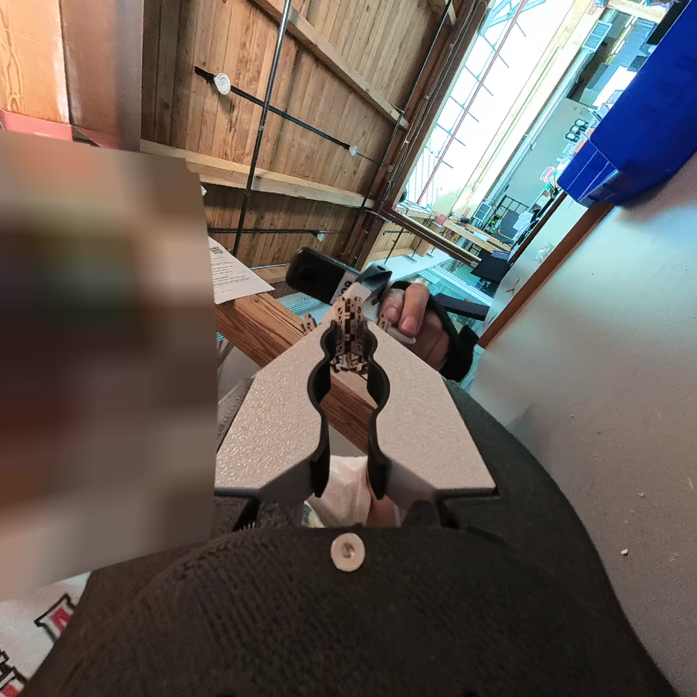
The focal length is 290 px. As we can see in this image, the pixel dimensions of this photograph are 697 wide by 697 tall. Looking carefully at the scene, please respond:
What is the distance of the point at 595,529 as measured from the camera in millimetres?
126

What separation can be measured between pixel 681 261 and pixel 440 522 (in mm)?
277

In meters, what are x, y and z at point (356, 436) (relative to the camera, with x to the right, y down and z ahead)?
(0.026, 0.283, 0.940)

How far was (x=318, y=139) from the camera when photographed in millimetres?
3656

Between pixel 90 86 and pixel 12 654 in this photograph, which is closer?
pixel 12 654

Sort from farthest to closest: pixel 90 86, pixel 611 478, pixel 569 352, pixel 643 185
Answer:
pixel 90 86 → pixel 643 185 → pixel 569 352 → pixel 611 478

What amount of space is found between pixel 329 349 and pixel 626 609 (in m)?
0.135

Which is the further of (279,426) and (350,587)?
(279,426)

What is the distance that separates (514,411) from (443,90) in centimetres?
566.9

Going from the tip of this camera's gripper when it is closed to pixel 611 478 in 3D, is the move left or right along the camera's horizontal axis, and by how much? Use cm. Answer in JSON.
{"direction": "right", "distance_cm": 12.2}

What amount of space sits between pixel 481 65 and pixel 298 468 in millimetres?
7145

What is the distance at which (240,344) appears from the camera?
1067 mm

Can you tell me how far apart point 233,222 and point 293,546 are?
3869 mm

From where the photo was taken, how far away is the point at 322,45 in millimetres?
2637

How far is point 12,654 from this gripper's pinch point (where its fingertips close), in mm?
314

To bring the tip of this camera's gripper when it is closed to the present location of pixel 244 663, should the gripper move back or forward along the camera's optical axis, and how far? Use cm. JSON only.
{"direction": "back", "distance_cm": 11.4}

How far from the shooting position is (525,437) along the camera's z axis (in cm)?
23.4

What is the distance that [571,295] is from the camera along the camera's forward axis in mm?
375

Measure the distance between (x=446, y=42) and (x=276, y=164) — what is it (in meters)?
3.186

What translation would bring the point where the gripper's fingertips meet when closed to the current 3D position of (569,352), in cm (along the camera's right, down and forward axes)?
(20.2, 1.8, 11.5)

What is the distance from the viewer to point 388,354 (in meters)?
0.106

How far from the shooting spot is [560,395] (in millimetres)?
228

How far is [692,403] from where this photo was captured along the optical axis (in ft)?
0.410

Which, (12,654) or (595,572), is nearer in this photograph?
(595,572)

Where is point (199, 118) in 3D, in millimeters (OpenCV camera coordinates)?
(-1250, -1932, 2453)

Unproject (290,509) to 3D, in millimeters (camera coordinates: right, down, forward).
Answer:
(-14, 40, 73)

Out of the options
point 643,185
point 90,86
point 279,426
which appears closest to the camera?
point 279,426
